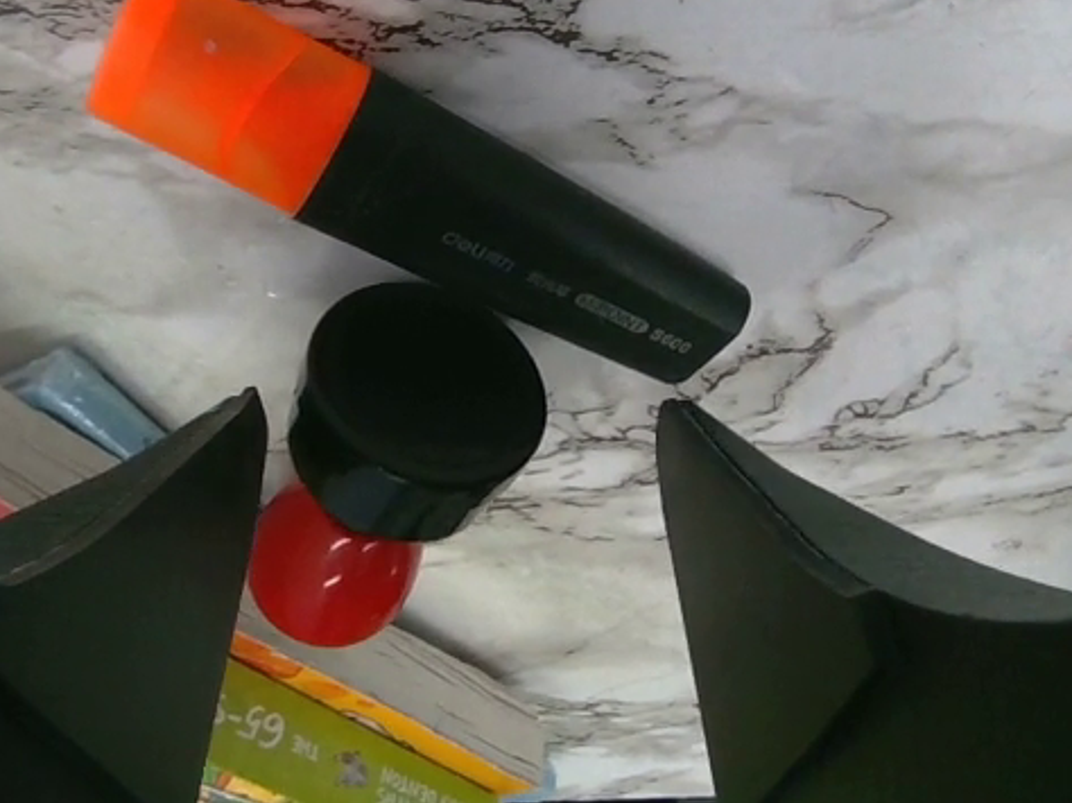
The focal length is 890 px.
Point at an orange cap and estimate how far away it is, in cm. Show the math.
Location: (204, 75)
Endpoints: (114, 31), (338, 143)
Size in pixels = √((338 - 114)² + (143 - 31)²) = 250 px
True size ≈ 3.2 cm
Depth = focal length · true size / size in pixels = 890 · 3.2 / 250 = 11.4 cm
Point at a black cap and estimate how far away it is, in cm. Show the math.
Location: (419, 419)
Endpoints: (317, 497), (496, 318)
Size in pixels = √((496 - 317)² + (497 - 318)²) = 253 px
True size ≈ 4.2 cm
Depth = focal length · true size / size in pixels = 890 · 4.2 / 253 = 14.8 cm
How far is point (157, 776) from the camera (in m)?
0.10
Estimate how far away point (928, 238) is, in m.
0.15
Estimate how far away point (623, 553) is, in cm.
21.3
